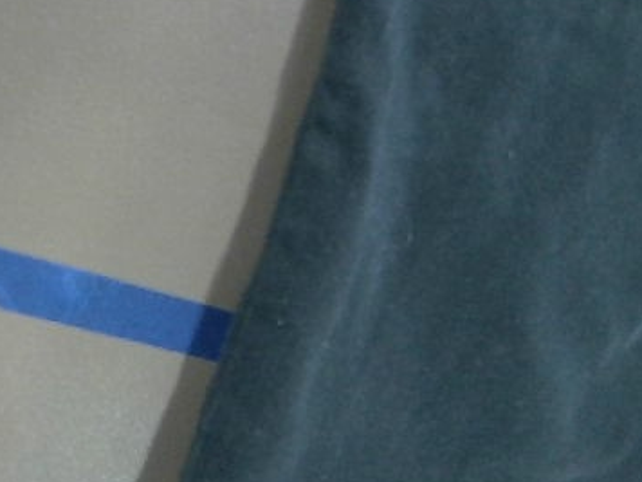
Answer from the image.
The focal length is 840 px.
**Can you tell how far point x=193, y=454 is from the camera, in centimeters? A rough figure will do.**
16cm.

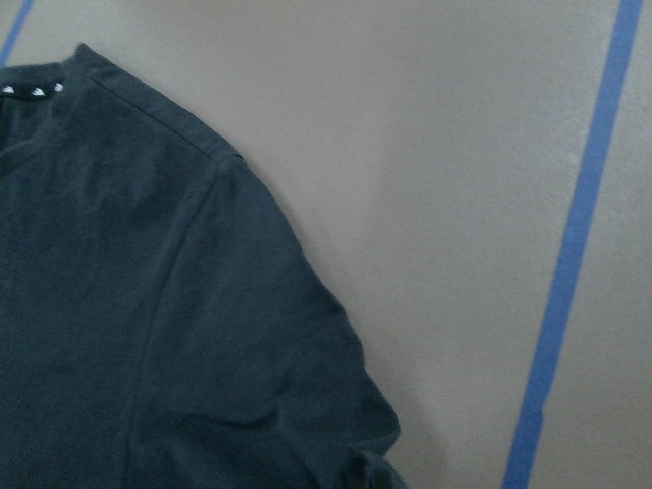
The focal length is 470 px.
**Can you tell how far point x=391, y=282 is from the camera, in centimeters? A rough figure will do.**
23cm.

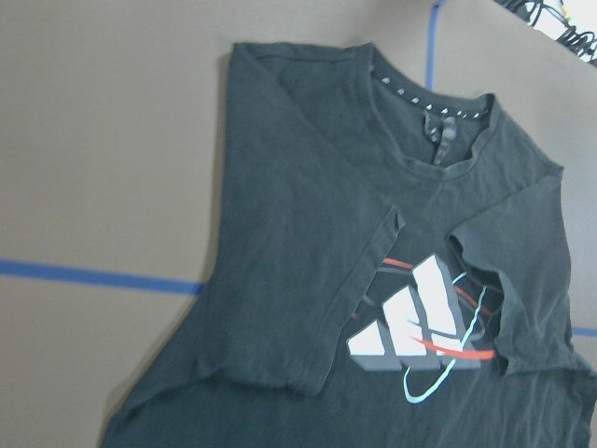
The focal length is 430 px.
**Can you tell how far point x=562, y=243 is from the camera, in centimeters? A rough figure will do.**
55cm.

